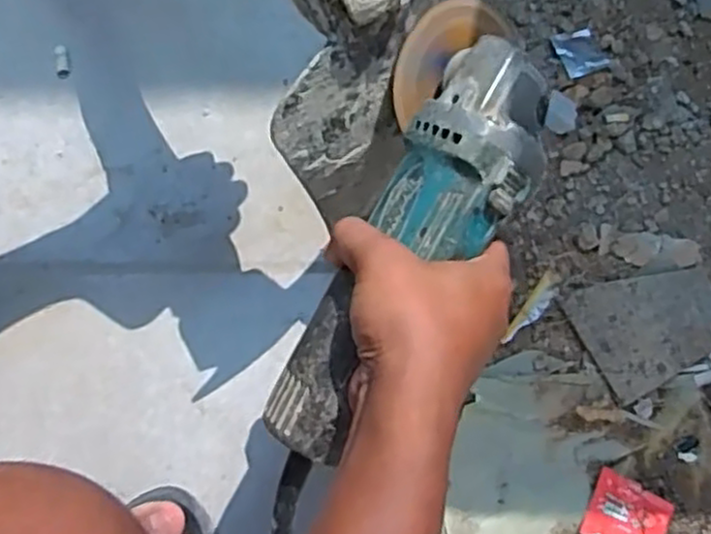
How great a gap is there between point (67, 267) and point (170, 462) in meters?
0.17

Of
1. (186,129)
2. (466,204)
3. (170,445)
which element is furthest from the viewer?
(186,129)

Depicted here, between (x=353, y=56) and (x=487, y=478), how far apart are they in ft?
1.41

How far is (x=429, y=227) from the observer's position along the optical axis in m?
0.37

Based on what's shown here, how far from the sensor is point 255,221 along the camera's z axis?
585 mm

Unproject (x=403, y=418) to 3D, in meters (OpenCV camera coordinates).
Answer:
(0.022, 0.065, 0.320)

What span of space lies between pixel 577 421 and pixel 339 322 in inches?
15.30

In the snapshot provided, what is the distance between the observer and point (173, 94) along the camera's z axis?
0.62m

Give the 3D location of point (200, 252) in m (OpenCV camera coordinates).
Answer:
(-0.118, -0.012, 0.582)

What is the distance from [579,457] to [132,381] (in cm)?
40.2

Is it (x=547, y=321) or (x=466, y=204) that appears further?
(x=547, y=321)

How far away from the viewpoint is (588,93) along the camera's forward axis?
2.525ft

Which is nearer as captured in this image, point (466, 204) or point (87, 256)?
point (466, 204)

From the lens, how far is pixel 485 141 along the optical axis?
1.191 feet

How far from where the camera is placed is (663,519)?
656 millimetres

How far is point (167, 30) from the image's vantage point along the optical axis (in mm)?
643

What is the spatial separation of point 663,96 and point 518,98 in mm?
478

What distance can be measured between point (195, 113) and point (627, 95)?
0.46m

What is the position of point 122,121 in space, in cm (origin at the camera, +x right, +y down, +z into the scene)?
(-18.7, -11.9, 61.6)

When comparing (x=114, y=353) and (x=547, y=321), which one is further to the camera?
(x=547, y=321)

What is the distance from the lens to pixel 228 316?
0.57 metres

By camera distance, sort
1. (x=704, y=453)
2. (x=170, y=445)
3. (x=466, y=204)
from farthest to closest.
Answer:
(x=704, y=453) → (x=170, y=445) → (x=466, y=204)

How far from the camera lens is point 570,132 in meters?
0.76
